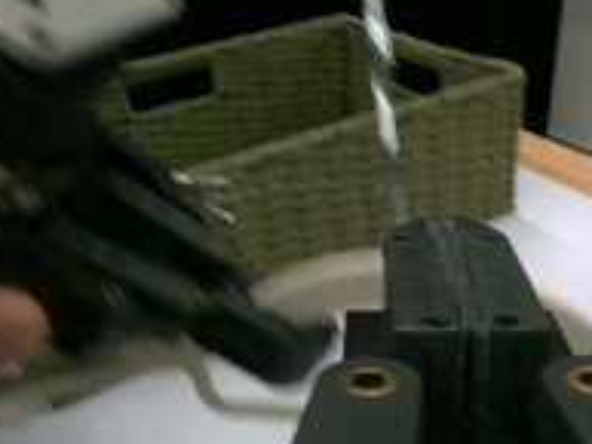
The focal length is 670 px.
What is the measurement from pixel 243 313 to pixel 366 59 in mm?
503

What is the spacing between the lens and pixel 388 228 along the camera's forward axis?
477mm

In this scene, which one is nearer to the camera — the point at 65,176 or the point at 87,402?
the point at 65,176

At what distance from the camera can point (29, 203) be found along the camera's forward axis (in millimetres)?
195

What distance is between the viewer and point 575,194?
1.786ft

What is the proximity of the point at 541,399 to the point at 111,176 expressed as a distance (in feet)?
0.585

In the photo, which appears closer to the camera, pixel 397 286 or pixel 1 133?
pixel 397 286

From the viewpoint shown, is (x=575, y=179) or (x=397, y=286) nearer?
(x=397, y=286)

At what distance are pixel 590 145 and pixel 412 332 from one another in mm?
1823

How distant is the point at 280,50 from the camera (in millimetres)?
660

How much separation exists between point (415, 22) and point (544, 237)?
918 mm

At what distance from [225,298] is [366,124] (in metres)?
0.249

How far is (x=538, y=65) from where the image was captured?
4.849 feet

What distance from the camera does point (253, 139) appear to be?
2.261 ft

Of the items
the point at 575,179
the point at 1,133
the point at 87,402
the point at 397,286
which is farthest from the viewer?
the point at 575,179

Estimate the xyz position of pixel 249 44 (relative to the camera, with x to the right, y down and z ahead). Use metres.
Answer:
(-0.041, -0.168, 0.643)

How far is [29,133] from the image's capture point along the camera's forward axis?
0.610 ft

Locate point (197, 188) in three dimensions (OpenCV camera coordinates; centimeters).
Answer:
(-5.5, -1.9, 39.4)

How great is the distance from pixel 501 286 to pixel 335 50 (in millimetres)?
627

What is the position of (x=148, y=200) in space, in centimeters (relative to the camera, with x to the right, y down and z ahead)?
(-4.6, -0.7, 22.3)

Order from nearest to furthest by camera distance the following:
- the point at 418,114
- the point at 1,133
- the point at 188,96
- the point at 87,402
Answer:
1. the point at 1,133
2. the point at 87,402
3. the point at 418,114
4. the point at 188,96

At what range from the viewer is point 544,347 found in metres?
0.077

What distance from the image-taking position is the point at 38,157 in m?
0.197
